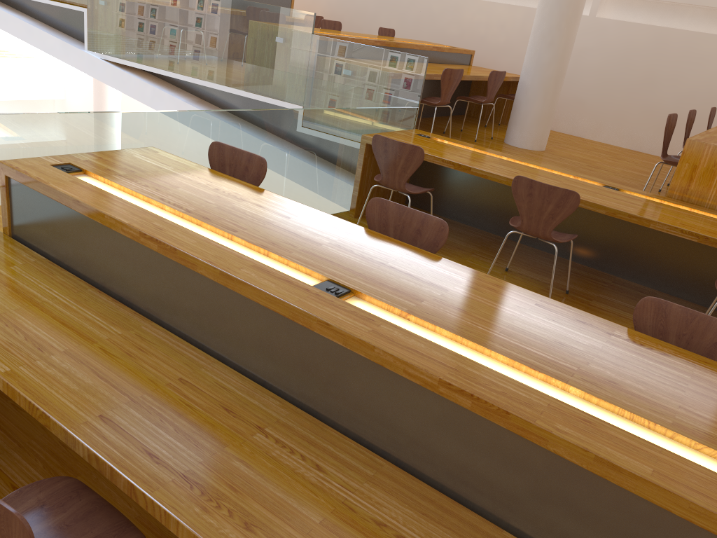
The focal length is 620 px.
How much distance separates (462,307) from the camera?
1928mm

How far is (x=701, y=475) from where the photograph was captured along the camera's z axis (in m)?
1.33

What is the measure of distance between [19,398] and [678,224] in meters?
3.21

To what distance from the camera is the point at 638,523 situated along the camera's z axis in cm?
133

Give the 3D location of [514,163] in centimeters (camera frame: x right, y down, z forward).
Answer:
(106, -72, 424)

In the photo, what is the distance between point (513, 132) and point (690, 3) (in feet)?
8.49

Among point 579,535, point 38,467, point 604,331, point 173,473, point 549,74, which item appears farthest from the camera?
point 549,74

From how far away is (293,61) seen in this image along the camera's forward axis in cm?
536

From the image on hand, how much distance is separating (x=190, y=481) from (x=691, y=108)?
7274 millimetres

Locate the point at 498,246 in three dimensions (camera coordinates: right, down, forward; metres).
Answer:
(1.00, -0.16, 4.46)

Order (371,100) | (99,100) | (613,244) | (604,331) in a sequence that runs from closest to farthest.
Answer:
1. (604,331)
2. (613,244)
3. (371,100)
4. (99,100)

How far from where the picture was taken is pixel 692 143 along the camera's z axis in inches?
153

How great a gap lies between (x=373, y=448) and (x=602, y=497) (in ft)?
2.01

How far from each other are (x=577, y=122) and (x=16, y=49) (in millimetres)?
11491

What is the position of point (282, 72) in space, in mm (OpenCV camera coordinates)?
(-667, -1725, 5453)

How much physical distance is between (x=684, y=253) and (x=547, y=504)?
3.11 m

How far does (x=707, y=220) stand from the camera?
3581mm

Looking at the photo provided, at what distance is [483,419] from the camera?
1.50 meters

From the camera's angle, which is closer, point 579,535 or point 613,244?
point 579,535

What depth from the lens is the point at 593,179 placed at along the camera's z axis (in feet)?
13.6

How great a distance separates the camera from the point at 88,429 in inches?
63.7

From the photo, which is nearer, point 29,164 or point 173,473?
point 173,473

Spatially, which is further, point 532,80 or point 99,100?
point 99,100
